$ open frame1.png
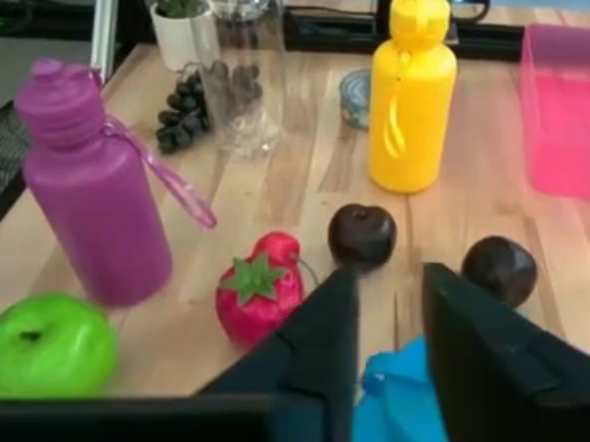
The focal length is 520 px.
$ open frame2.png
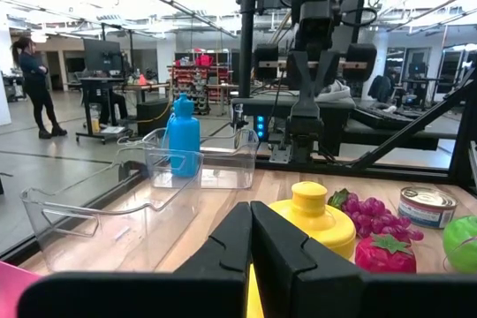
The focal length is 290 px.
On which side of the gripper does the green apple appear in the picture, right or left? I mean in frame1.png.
left
